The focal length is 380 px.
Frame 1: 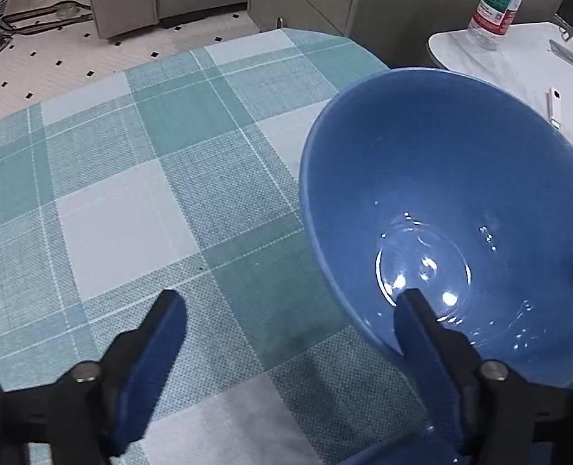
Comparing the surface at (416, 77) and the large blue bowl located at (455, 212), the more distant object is the large blue bowl located at (455, 212).
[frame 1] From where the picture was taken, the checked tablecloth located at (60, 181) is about 22.3 centimetres away.
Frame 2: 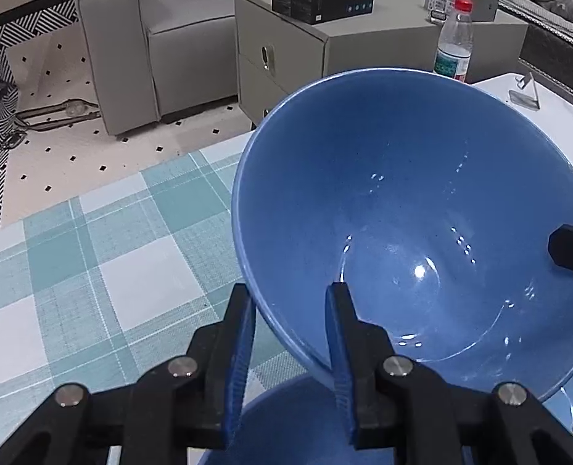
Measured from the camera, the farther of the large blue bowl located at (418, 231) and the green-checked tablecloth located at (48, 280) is the green-checked tablecloth.
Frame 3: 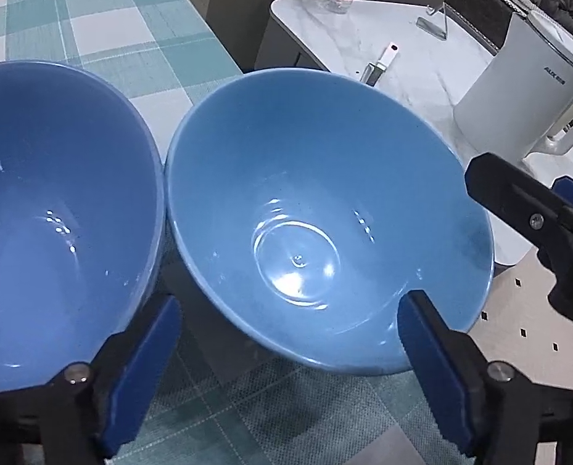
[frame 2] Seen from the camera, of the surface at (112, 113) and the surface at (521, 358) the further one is the surface at (112, 113).
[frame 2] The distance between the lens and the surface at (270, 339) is 28.5 centimetres.
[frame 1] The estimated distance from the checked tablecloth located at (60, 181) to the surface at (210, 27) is 100.7 centimetres.
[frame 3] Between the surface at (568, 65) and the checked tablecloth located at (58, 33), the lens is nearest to the checked tablecloth located at (58, 33).
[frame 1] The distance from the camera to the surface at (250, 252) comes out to 21.6 centimetres.
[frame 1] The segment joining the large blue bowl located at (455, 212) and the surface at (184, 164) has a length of 17.3 centimetres.
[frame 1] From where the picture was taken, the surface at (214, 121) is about 26.0 centimetres away.
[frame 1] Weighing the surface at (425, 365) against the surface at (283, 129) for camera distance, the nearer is the surface at (425, 365).
